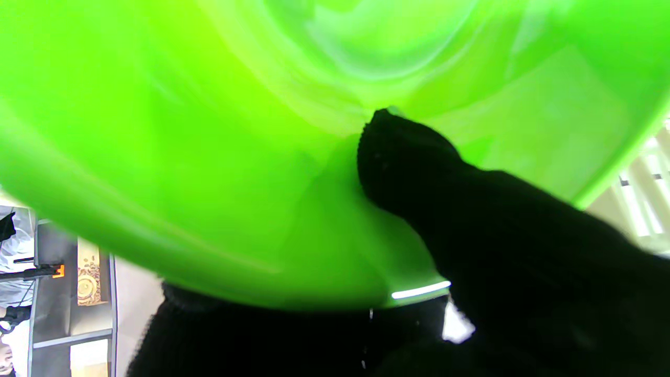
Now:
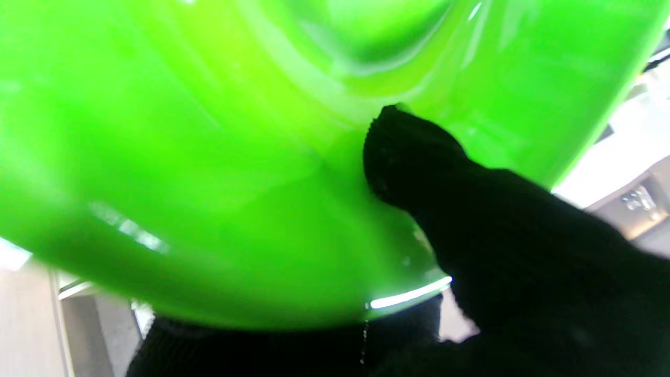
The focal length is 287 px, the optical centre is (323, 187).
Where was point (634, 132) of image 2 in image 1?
out of view
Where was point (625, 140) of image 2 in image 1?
out of view
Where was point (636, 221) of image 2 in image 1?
out of view
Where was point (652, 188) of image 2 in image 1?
out of view
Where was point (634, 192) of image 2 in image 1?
out of view
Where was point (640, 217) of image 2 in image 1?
out of view
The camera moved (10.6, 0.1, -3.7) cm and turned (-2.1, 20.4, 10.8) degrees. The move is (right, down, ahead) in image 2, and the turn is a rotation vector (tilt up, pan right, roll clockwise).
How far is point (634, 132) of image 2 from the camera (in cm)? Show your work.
Same point in image 1: out of view, so can't triangulate
Estimated depth ≈ 77.8 cm
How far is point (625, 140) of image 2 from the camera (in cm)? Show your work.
Same point in image 1: out of view, so can't triangulate
Estimated depth ≈ 76.5 cm
